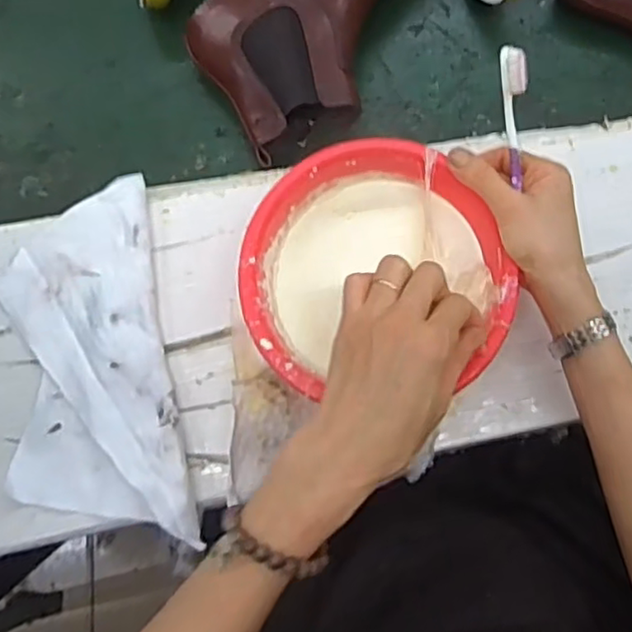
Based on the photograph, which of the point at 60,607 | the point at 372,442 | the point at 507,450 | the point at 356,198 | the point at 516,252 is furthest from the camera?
the point at 60,607

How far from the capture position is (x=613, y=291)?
51.3cm

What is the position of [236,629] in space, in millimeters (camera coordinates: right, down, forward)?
(-33, 148, 379)

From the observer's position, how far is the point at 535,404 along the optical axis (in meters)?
0.506

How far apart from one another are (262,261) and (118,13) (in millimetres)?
342

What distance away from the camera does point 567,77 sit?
0.575 m

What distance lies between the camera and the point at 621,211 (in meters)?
0.520

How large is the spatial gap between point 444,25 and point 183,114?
270 mm

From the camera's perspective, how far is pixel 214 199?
549 mm

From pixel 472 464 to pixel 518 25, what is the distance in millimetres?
423

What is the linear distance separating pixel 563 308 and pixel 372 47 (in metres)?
0.336

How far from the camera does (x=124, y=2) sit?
63.6cm

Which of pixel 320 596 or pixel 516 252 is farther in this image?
pixel 320 596

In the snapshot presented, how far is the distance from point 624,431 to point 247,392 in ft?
0.862

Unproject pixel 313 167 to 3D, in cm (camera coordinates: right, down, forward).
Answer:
(-0.1, -11.2, 47.8)

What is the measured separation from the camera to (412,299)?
400 mm

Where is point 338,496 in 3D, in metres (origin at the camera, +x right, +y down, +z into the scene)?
(0.017, 0.091, 0.380)

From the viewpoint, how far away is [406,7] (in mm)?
609

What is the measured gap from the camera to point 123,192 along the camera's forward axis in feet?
1.769

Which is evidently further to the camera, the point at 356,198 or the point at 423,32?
the point at 423,32

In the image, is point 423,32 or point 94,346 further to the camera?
point 423,32

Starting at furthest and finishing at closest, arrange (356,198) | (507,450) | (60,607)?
1. (60,607)
2. (507,450)
3. (356,198)

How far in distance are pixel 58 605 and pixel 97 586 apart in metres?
0.057
